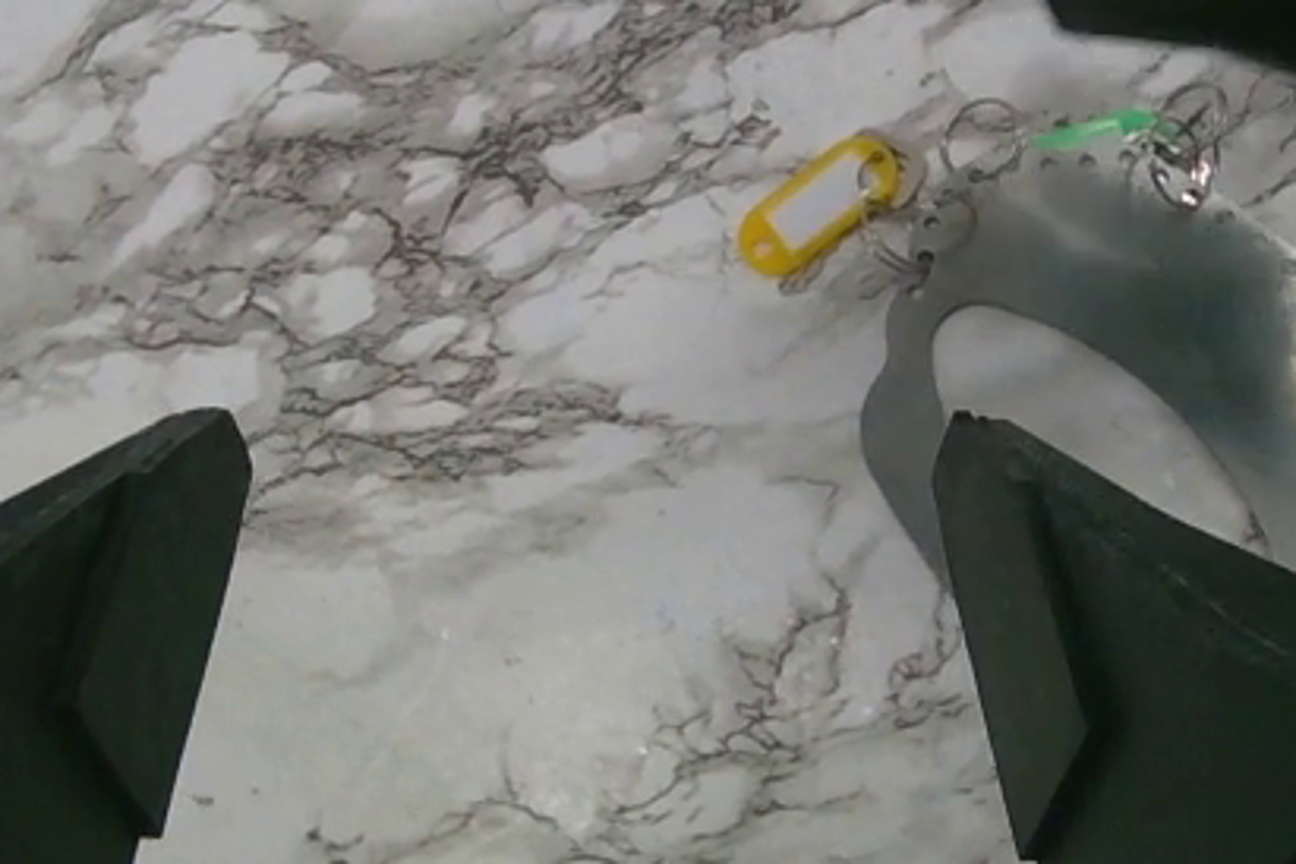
Keeping the camera still, which direction would the yellow tag have to move to be centred left-to-right in the image? Answer left or right. left
is the yellow tag more than 10 millimetres across
Return a boolean. true
